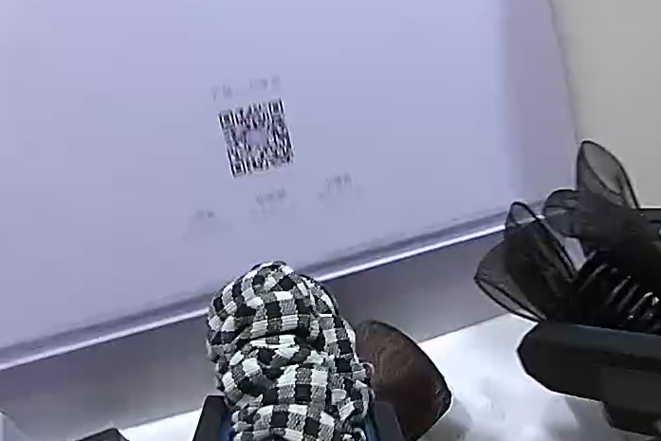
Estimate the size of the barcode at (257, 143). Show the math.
True size ≈ 2.0 cm
Opposite edges: (249, 104), (264, 170)
Apparent size = √((264 - 249)² + (170 - 104)²) = 68 px
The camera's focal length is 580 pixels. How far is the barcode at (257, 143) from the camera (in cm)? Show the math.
Depth = focal length × true size / apparent size = 580 × 2.0 / 68 = 17.1 cm
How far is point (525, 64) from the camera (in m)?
0.178
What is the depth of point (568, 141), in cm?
18.7
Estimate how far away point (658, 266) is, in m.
0.099
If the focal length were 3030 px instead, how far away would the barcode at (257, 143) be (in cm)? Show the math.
Depth = focal length × true size / apparent size = 3030 × 2.0 / 68 = 89.1 cm
